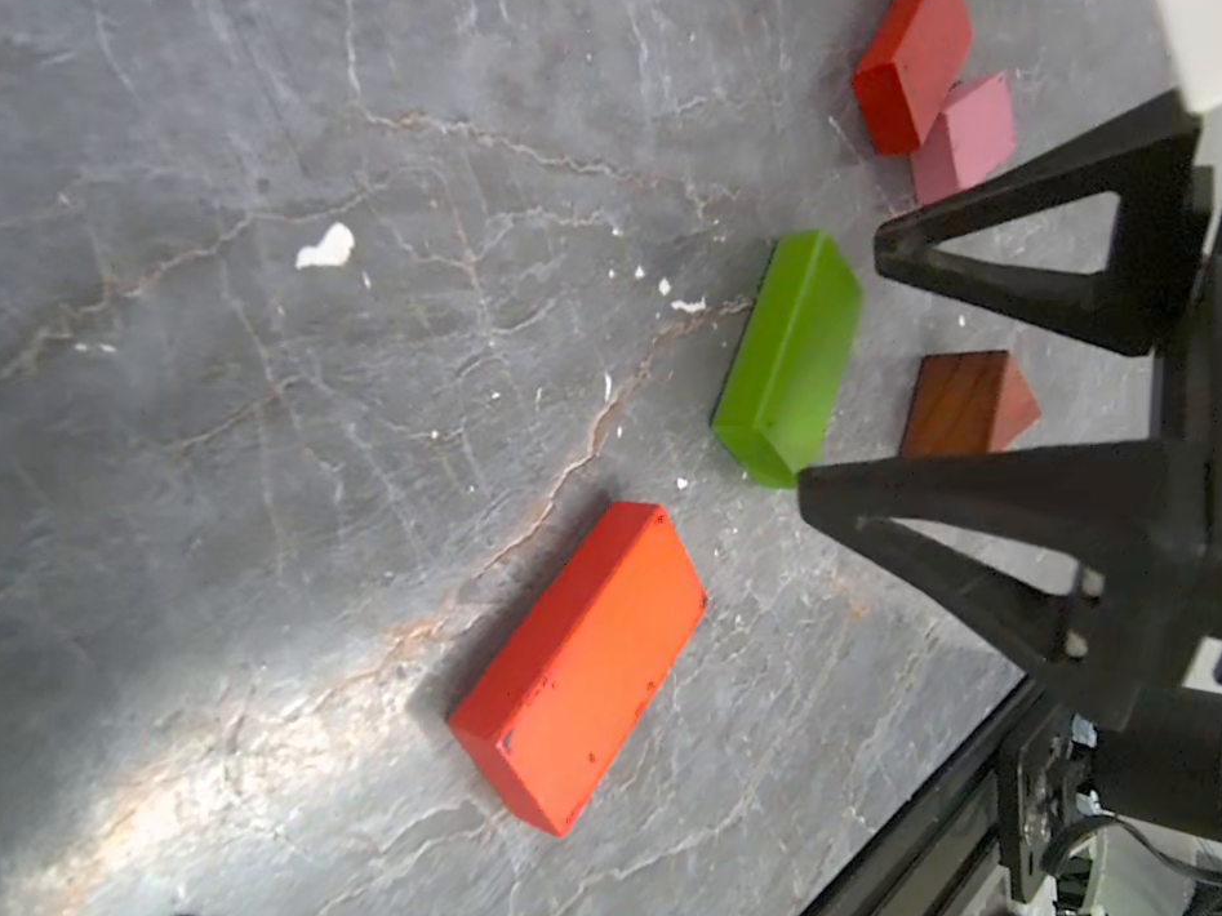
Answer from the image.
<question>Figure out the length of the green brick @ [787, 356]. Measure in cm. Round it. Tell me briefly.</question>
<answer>In the real world, the longest dimension of the green brick @ [787, 356] is about 6 cm.</answer>
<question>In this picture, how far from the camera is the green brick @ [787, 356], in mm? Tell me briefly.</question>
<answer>From the lens, the green brick @ [787, 356] is about 220 mm away.</answer>
